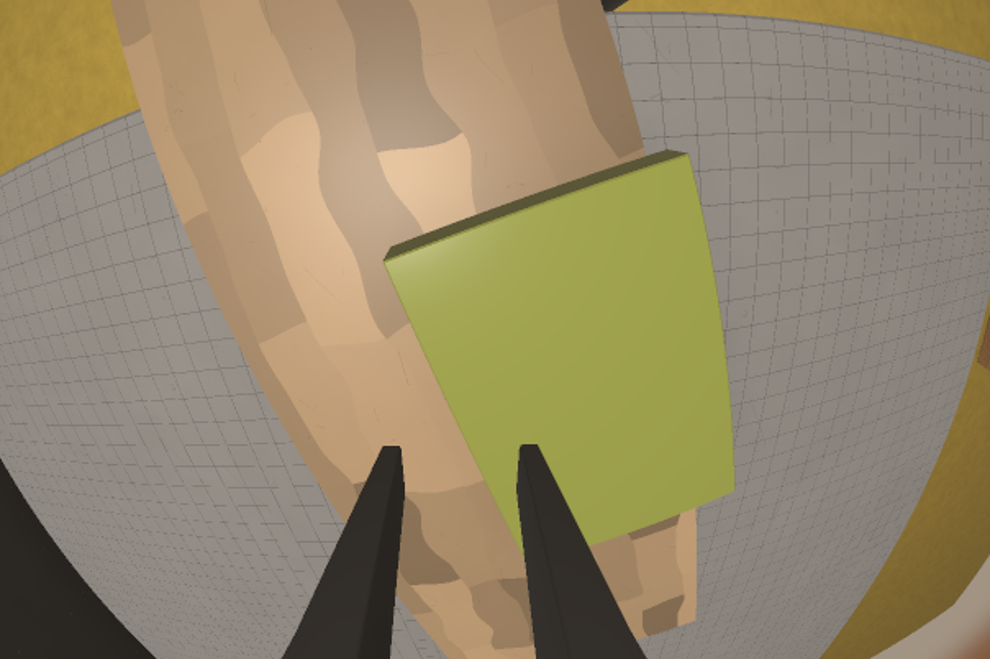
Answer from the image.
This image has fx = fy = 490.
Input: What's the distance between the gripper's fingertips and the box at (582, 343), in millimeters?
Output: Distance is 105 mm.
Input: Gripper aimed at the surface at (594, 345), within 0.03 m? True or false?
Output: False
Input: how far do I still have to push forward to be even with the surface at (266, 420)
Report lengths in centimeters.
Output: About 11.9 cm, forward only.
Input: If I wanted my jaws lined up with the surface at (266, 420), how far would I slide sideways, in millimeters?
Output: 112 mm left.
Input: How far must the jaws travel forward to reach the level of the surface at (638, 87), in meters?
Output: Looks like 0.116 m.
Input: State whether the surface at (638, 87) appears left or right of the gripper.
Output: Confirmed: right.
